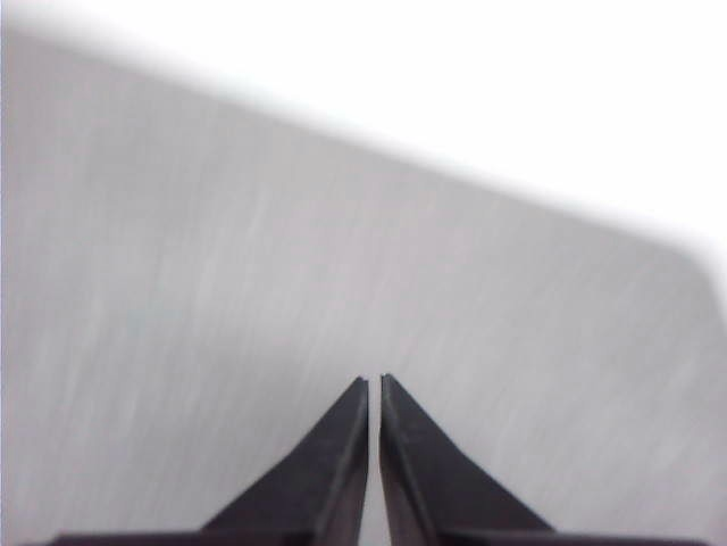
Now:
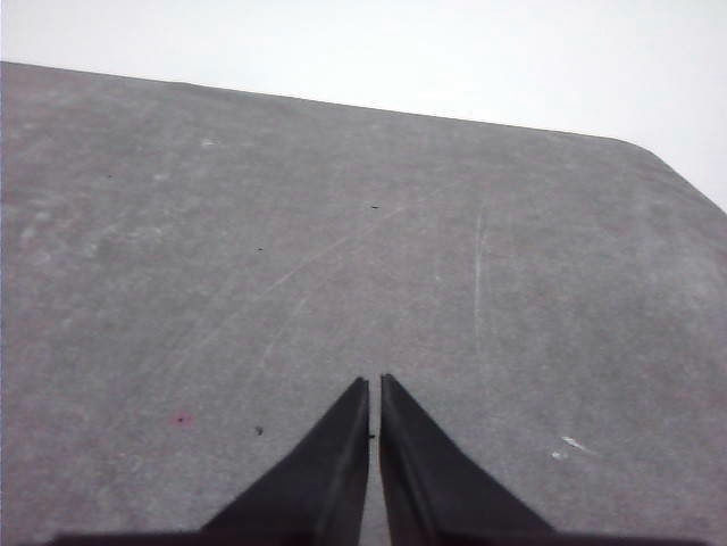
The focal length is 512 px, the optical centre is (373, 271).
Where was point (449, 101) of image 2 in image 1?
[512, 181]
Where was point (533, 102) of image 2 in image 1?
[601, 200]
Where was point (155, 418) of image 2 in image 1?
out of view
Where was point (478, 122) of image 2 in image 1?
[538, 202]
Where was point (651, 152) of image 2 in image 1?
[709, 274]
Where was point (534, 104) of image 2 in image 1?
[602, 201]
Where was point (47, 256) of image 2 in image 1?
[84, 427]
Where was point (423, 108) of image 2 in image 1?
[483, 181]
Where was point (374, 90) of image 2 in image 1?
[435, 154]
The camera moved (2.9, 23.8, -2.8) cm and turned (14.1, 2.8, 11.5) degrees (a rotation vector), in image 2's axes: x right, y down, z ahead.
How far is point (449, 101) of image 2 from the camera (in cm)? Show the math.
Same point in image 1: (512, 181)
Lens distortion: small
Without the rotation = (512, 181) rotated by (-14.1, -2.8, -11.5) degrees = (476, 285)
Shift in y = 285 - 101 = 184 px
Pixels from centre = 285 - 271 = 14 px
Depth = (focal length * move down - pixels from centre * move ahead) / shift = (512 * 23.8 - 14 * (-2.8)) / 184 = (12185.6 - (-39.2)) / 184 = 12224.8 / 184 = 66.4 cm
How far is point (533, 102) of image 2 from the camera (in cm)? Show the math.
Same point in image 1: (601, 200)
Lens distortion: small
Without the rotation = (601, 200) rotated by (-14.1, -2.8, -11.5) degrees = (563, 286)
Shift in y = 286 - 102 = 184 px
Pixels from centre = 286 - 271 = 15 px
Depth = (focal length * move down - pixels from centre * move ahead) / shift = (512 * 23.8 - 15 * (-2.8)) / 184 = (12185.6 - (-42)) / 184 = 12227.6 / 184 = 66.5 cm
